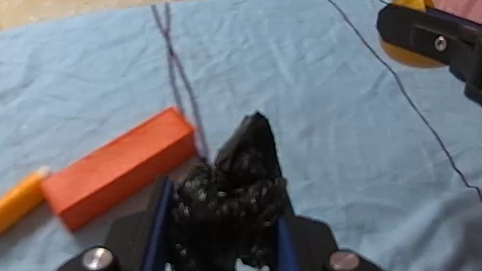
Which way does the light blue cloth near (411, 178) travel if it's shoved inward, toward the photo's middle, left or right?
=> left
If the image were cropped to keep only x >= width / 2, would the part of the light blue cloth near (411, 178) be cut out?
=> no
